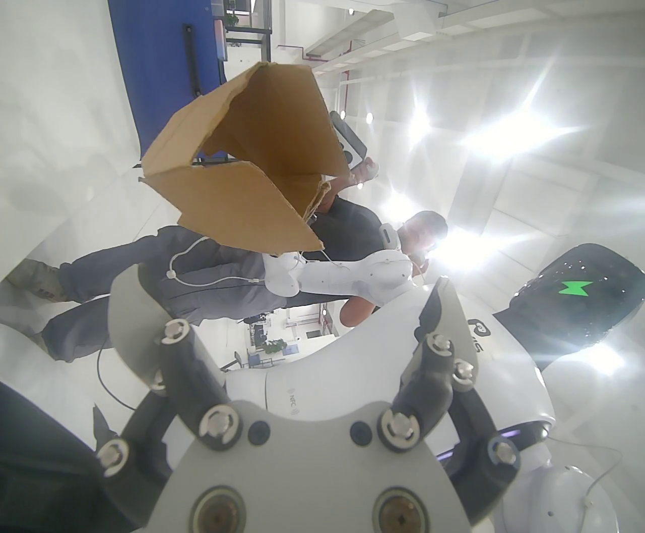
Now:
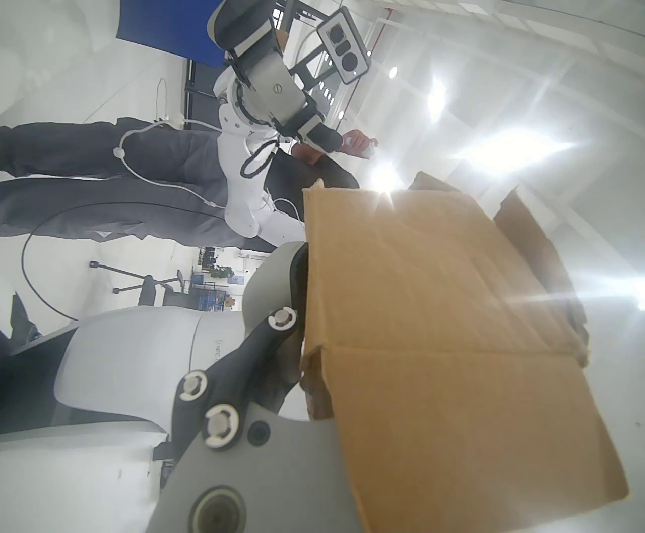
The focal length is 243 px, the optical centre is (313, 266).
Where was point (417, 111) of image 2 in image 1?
[404, 139]
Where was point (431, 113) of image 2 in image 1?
[416, 135]
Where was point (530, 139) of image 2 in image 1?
[524, 116]
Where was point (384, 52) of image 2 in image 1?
[355, 106]
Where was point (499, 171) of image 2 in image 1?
[508, 156]
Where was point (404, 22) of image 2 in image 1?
[363, 76]
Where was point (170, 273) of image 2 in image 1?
[229, 358]
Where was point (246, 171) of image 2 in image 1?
moved
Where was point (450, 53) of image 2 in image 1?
[413, 81]
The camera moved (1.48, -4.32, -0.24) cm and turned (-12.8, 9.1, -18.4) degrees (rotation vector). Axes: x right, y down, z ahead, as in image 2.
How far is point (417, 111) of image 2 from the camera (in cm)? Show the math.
In image 1: (404, 139)
Lens distortion: small
With the camera's turn undone = (404, 139) rotated by (12.8, -9.1, 18.4) degrees = (418, 106)
Shift in y = 106 − 111 = -5 px, too small to triangulate
Depth ≈ 518.5 cm
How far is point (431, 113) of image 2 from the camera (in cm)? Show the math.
In image 1: (416, 135)
Lens distortion: small
With the camera's turn undone = (416, 135) rotated by (12.8, -9.1, 18.4) degrees = (431, 107)
Shift in y = 107 − 113 = -6 px, too small to triangulate
Depth ≈ 496.9 cm
